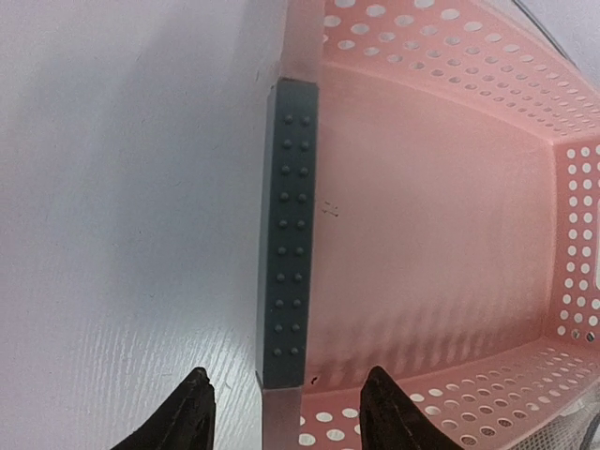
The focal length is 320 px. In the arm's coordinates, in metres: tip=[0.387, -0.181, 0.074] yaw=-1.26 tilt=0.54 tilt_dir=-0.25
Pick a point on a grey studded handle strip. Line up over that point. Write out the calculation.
Grey studded handle strip: pixel (289, 235)
Spot straight below the gripper: (289, 385)
Error right in the picture: about -0.006 m
Error up in the picture: about 0.049 m
Picture right, in the arm's axes = (cos(yaw), sin(yaw)) = (cos(-1.26), sin(-1.26)) = (0.306, -0.952)
Picture up, in the arm's axes = (-sin(yaw), cos(yaw)) = (0.952, 0.306)
Move = error right * picture right + error up * picture up = -0.006 * (0.306, -0.952) + 0.049 * (0.952, 0.306) = (0.045, 0.021) m
Target = tip + move = (0.387, -0.181) + (0.045, 0.021) = (0.432, -0.160) m
Length of the move = sqrt(0.045^2 + 0.021^2) = 0.050 m
Lined up to begin with (within 0.02 m)? 0.050 >= 0.02, so no
